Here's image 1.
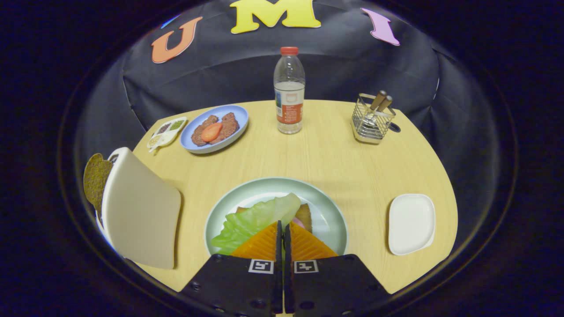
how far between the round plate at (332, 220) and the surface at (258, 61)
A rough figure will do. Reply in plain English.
Measured in 3D, the distance from the round plate at (332, 220) to the surface at (258, 61) is 630 mm.
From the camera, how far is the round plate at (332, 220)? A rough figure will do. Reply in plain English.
The camera is separated from the round plate at (332, 220) by 177 mm.
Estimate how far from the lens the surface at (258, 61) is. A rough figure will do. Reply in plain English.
In this image, the depth of the surface at (258, 61) is roughly 419 mm.
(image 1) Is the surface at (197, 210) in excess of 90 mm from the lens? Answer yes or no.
Yes.
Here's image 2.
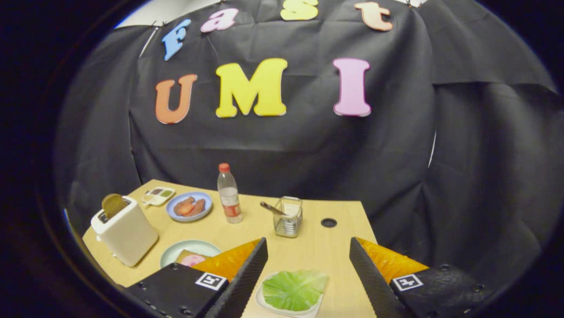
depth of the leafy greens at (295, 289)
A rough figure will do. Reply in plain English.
The range from the camera to the leafy greens at (295, 289) is 268 mm.
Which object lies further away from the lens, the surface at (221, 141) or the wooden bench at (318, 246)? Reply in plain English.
Comparing the wooden bench at (318, 246) and the surface at (221, 141), the more distant object is the surface at (221, 141).
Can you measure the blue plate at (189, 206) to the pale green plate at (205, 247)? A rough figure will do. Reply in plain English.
The distance from the blue plate at (189, 206) to the pale green plate at (205, 247) is 259 mm.
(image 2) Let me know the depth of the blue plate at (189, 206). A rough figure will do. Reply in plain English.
The estimated depth of the blue plate at (189, 206) from the camera is 589 mm.
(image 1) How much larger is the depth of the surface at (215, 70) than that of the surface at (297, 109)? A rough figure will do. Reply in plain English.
Relative to the surface at (297, 109), the surface at (215, 70) is further back by 137 mm.
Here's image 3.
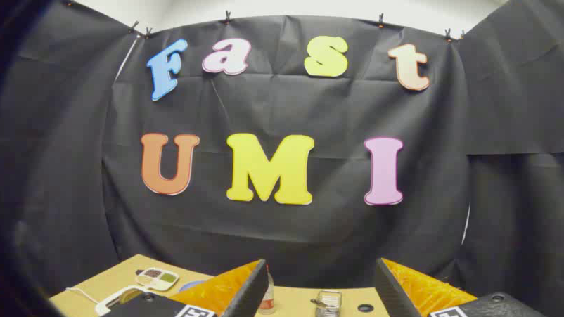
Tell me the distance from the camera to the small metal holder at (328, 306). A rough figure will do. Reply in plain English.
The image puts the small metal holder at (328, 306) at a depth of 496 mm.
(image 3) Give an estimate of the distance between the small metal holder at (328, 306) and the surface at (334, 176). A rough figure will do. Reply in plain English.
A straight line from the small metal holder at (328, 306) to the surface at (334, 176) would be 554 mm long.
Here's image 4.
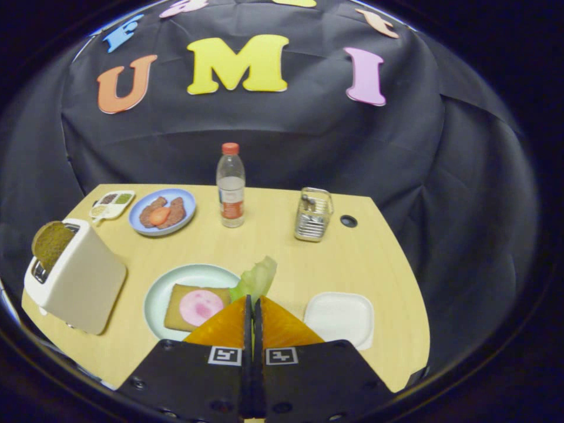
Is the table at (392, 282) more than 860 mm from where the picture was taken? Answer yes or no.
No.
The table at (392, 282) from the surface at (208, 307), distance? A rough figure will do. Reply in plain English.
Measured point to point, the table at (392, 282) and the surface at (208, 307) are 398 mm apart.
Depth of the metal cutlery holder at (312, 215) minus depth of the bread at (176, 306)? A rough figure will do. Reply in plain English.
The metal cutlery holder at (312, 215) sits deeper in the scene than the bread at (176, 306), by 170 mm.
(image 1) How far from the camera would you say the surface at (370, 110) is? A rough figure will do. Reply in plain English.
Relative to the camera, the surface at (370, 110) sits at a depth of 235 mm.
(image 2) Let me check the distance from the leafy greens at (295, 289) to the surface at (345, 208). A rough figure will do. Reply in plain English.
Between the leafy greens at (295, 289) and the surface at (345, 208), the distance is 427 mm.
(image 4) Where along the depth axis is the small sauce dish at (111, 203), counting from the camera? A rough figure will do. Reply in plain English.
Seen from the camera, the small sauce dish at (111, 203) lies at a depth of 449 mm.
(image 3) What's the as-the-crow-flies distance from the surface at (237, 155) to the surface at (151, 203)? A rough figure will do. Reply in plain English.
From the surface at (237, 155) to the surface at (151, 203) it is 517 mm.
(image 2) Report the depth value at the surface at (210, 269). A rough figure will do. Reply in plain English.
From where the picture was taken, the surface at (210, 269) is about 82 mm away.
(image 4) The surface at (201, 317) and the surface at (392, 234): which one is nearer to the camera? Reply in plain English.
Measured from the camera, the closer of the surface at (201, 317) and the surface at (392, 234) is the surface at (201, 317).
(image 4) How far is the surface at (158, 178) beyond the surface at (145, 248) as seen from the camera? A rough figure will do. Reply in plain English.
The surface at (158, 178) sits deeper in the scene than the surface at (145, 248), by 315 mm.
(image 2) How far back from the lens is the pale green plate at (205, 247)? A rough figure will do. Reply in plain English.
Along the camera's viewing axis, the pale green plate at (205, 247) is 386 mm out.
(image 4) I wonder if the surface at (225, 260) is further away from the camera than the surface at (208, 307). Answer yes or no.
Yes.
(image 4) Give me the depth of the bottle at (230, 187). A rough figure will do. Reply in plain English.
From the lens, the bottle at (230, 187) is about 386 mm away.
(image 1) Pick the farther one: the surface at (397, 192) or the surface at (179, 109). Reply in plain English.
Out of the surface at (397, 192) and the surface at (179, 109), the one further from the camera is the surface at (179, 109).
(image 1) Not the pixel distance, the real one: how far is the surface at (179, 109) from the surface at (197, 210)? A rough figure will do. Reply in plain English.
The real-world distance between the surface at (179, 109) and the surface at (197, 210) is approximately 658 mm.
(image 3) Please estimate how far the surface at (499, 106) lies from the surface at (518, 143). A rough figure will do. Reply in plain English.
The Euclidean distance from the surface at (499, 106) to the surface at (518, 143) measures 208 mm.
